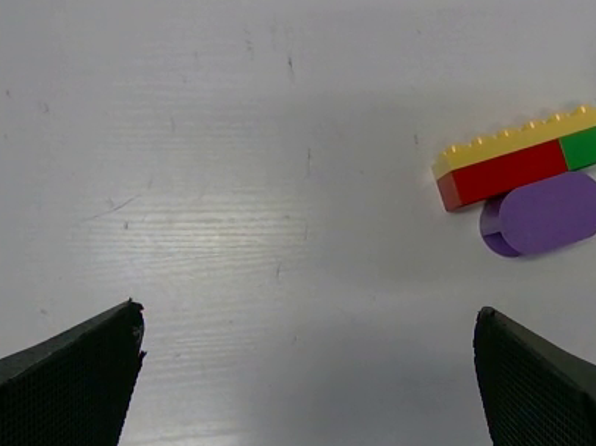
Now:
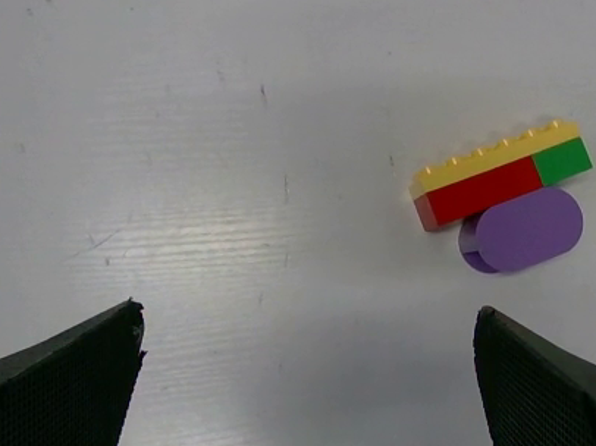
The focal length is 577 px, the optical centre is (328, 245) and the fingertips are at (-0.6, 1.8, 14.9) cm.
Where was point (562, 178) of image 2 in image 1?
[588, 163]
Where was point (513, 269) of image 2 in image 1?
[535, 252]
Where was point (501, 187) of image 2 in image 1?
[526, 169]
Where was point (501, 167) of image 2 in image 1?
[526, 149]
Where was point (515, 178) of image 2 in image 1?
[541, 160]
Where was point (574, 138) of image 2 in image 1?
out of view
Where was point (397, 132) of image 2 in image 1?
[422, 111]
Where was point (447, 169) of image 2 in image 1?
[472, 148]
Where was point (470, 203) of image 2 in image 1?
[493, 184]
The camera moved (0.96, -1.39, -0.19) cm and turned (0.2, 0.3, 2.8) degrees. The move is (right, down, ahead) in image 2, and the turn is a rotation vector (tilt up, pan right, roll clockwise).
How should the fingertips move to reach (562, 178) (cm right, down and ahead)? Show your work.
Same point in image 1: (588, 163)
Lens distortion: small
Without the rotation = (588, 163) rotated by (-0.2, -0.3, -2.8) degrees = (580, 153)
Disparity in y = 153 − 178 = -25 px
Pixels from centre = 153 − 245 = -92 px
Depth = (focal length × move down − pixels from centre × move ahead) / disparity = (577 × (-1.39) − (-92) × (-0.19)) / (-25) = (-802.03 − 17.48) / (-25) = -819.51 / (-25) = 32.8 cm
Right of the camera = (x − centre x) × depth / focal length = (562 − 328) × 32.8 / 577 = 13.3 cm
Down from the camera = (y − centre y) × depth / focal length = (178 − 245) × 32.8 / 577 = -3.8 cm
From the fingertips = (right, down, depth) − fingertips = (13.3, -3.8, 32.8) − (-0.6, 1.8, 14.9) = (13.9, -5.6, 17.9) cm
If I closed now, would that point be between the fingertips? no
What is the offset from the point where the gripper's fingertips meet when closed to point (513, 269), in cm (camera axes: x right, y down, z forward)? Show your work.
Same point in image 1: (535, 252)
Lens distortion: small
Without the rotation = (535, 252) rotated by (-0.2, -0.3, -2.8) degrees = (532, 244)
Disparity in y = 244 − 269 = -25 px
Pixels from centre = 244 − 245 = -1 px
Depth = (focal length × move down − pixels from centre × move ahead) / disparity = (577 × (-1.39) − (-1) × (-0.19)) / (-25) = (-802.03 − 0.19) / (-25) = -802.22 / (-25) = 32.1 cm
Right of the camera = (x − centre x) × depth / focal length = (513 − 328) × 32.1 / 577 = 10.3 cm
Down from the camera = (y − centre y) × depth / focal length = (269 − 245) × 32.1 / 577 = 1.3 cm
From the fingertips = (right, down, depth) − fingertips = (10.3, 1.3, 32.1) − (-0.6, 1.8, 14.9) = (10.9, -0.5, 17.2) cm
If I closed now, would that point be between the fingertips? no
